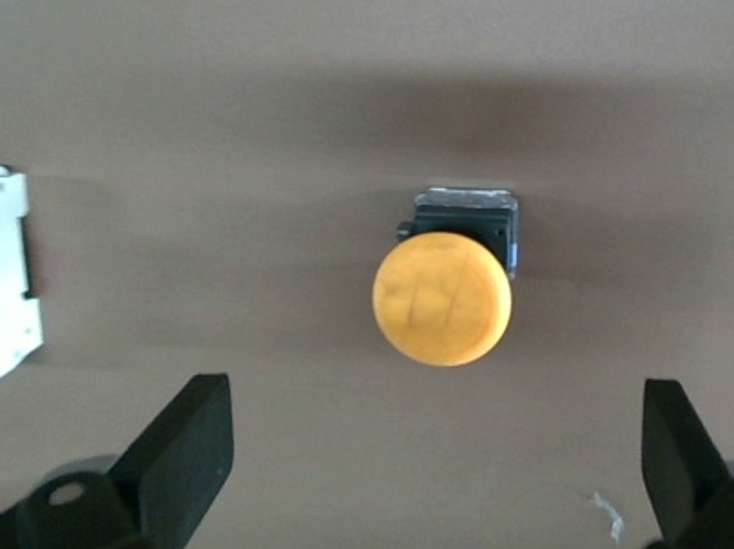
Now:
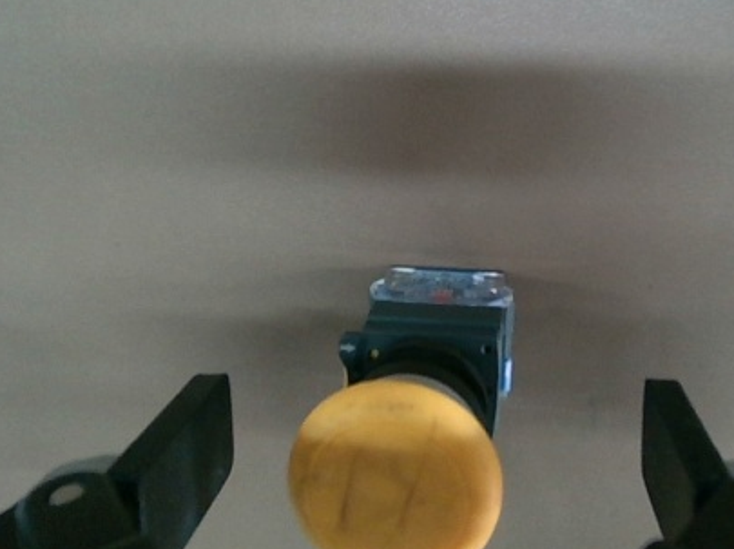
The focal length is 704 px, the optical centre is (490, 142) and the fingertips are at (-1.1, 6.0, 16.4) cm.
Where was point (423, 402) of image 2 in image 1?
[460, 243]
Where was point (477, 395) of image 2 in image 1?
[494, 254]
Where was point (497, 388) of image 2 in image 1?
[507, 259]
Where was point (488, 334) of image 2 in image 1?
[500, 223]
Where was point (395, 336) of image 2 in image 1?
[436, 224]
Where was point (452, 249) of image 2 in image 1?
[472, 175]
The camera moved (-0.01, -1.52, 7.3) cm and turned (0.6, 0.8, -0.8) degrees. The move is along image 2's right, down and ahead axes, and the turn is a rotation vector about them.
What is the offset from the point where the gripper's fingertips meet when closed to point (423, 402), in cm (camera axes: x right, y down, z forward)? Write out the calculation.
Match in image 1: (460, 243)
Lens distortion: small
With the camera's turn undone = (460, 243) rotated by (-0.6, -0.8, 0.8) degrees = (449, 250)
Disparity in y = 250 - 402 = -152 px
Pixels from centre = 250 - 142 = 108 px
Depth = (focal length * move down - pixels from centre * move ahead) / disparity = (704 * (-1.52) - 108 * 7.3) / (-152) = (-1070.08 - 788.4) / (-152) = -1858.48 / (-152) = 12.2 cm
Right of the camera = (x - centre x) * depth / focal length = (423 - 490) * 12.2 / 704 = -1.2 cm
Down from the camera = (y - centre y) * depth / focal length = (402 - 142) * 12.2 / 704 = 4.5 cm
From the fingertips = (right, down, depth) - fingertips = (-1.2, 4.5, 12.2) - (-1.1, 6.0, 16.4) = (-0.1, -1.5, -4.2) cm
Would the fingertips close on that exact spot? no
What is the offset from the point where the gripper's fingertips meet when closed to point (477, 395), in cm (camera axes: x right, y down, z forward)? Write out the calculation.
Match in image 1: (494, 254)
Lens distortion: small
With the camera's turn undone = (494, 254) rotated by (-0.6, -0.8, 0.8) degrees = (483, 262)
Disparity in y = 262 - 395 = -133 px
Pixels from centre = 262 - 142 = 120 px
Depth = (focal length * move down - pixels from centre * move ahead) / disparity = (704 * (-1.52) - 120 * 7.3) / (-133) = (-1070.08 - 876) / (-133) = -1946.08 / (-133) = 14.6 cm
Right of the camera = (x - centre x) * depth / focal length = (477 - 490) * 14.6 / 704 = -0.3 cm
Down from the camera = (y - centre y) * depth / focal length = (395 - 142) * 14.6 / 704 = 5.2 cm
From the fingertips = (right, down, depth) - fingertips = (-0.3, 5.2, 14.6) - (-1.1, 6.0, 16.4) = (0.8, -0.8, -1.8) cm
Would the fingertips close on that exact spot? yes
